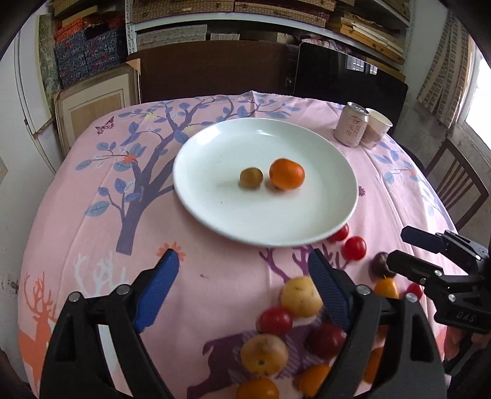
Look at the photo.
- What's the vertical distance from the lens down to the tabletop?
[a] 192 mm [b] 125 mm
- a
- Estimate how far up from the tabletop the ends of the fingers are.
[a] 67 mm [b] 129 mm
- a
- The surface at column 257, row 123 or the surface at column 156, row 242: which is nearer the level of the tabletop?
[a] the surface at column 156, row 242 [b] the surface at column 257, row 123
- a
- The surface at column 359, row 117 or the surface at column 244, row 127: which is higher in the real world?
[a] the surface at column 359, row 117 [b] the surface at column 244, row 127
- a
